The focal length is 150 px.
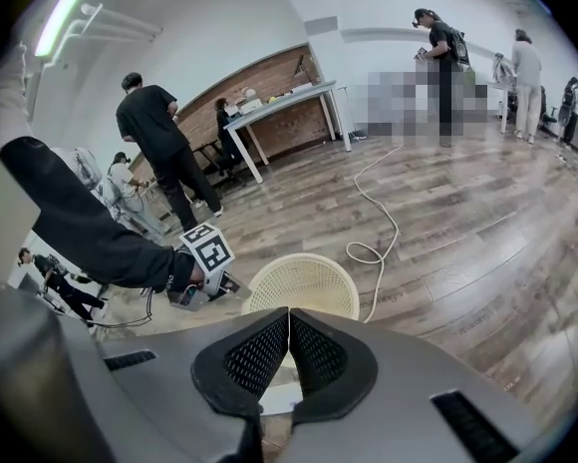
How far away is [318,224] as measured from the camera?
86.2 cm

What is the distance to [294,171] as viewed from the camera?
1589mm

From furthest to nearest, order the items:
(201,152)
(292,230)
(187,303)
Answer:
(201,152)
(292,230)
(187,303)

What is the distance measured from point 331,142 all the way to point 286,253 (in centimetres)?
188.4

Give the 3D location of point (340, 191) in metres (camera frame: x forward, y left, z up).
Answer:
(1.014, -0.362, 0.287)

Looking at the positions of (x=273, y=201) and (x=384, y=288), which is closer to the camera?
(x=384, y=288)

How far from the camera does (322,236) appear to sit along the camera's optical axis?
0.783 metres

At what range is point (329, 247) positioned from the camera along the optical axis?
0.713 metres

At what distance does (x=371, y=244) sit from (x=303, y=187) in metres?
0.805

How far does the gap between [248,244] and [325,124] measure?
6.522 feet

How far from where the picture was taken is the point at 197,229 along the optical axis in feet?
0.906

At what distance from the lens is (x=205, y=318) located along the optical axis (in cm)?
67.2

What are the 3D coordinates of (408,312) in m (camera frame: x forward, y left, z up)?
(0.385, -0.396, -0.271)

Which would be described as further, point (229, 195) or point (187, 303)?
point (229, 195)

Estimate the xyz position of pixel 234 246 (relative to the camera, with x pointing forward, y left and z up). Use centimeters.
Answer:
(102.8, 38.4, -10.9)

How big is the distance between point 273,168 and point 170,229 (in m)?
1.857

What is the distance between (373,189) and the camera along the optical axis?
89.6cm

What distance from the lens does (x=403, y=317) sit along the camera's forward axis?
0.383 meters

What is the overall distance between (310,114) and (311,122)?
111 millimetres

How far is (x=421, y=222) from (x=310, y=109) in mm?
1990

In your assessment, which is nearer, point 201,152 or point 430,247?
point 430,247

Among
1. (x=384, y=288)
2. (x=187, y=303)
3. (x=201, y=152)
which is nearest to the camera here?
(x=187, y=303)

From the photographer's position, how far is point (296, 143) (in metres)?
2.016
